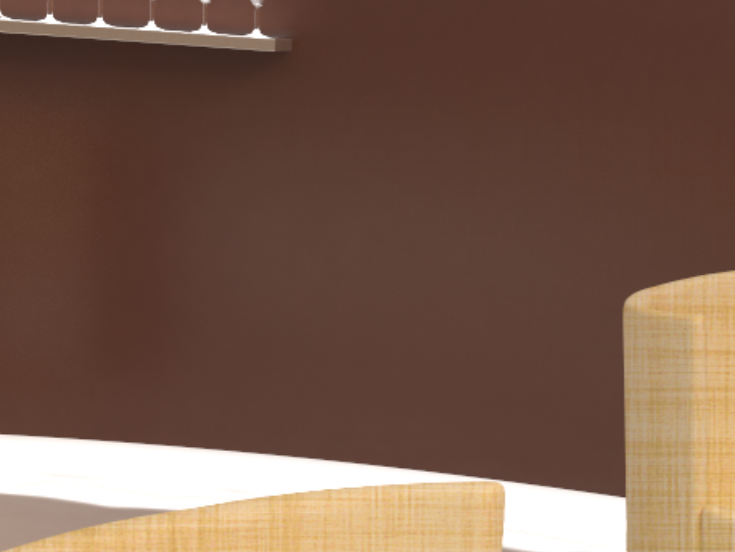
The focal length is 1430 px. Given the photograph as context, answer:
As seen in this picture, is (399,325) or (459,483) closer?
(459,483)

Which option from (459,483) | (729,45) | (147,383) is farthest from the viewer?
(147,383)

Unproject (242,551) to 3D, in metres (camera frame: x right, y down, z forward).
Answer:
(-0.13, 0.28, 1.44)

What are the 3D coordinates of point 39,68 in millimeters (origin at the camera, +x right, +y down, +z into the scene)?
(-1000, -633, 4435)

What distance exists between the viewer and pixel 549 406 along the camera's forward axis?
4.35 meters

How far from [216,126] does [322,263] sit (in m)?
0.53

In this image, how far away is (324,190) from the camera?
4.40 meters

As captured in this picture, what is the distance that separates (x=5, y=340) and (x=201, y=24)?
3.86ft

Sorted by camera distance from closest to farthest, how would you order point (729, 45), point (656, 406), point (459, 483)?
point (459, 483)
point (656, 406)
point (729, 45)

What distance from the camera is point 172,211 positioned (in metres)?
4.48

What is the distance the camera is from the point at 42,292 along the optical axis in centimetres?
456

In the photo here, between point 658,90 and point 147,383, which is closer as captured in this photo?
point 658,90

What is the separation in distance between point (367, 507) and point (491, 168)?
290 cm

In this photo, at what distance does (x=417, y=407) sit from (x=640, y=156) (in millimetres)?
1044

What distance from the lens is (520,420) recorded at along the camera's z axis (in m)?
4.39

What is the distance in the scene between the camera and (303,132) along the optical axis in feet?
14.4

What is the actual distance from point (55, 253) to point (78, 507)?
0.80m

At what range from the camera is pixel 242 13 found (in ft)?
14.3

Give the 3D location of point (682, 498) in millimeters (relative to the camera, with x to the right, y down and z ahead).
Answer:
(563, 397, 2514)

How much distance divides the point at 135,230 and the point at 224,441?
2.38 feet

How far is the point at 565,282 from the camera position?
14.0 ft

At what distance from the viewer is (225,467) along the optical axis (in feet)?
15.4

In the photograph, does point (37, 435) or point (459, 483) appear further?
point (37, 435)
